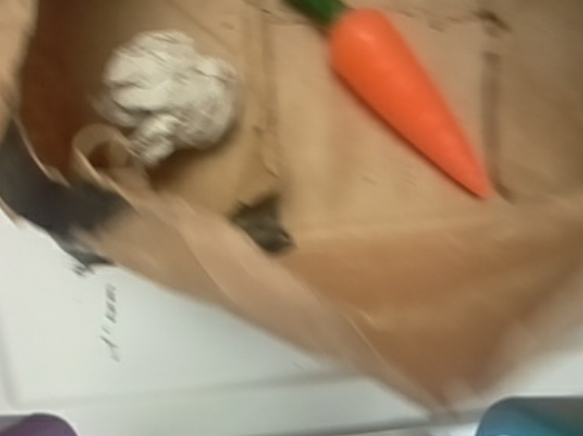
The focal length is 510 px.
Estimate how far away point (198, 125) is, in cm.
20.9
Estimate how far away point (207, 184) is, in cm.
22.6
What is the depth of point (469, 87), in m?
0.216
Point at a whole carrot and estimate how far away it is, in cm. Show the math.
Position in the image: (403, 77)
Opposite edges: (359, 99), (414, 56)
Size in the image = √((414 − 359)² + (99 − 56)²) = 70 px
Real size ≈ 2.8 cm
Depth = focal length × real size ÷ size in the image = 510 × 2.8 ÷ 70 = 20.4 cm
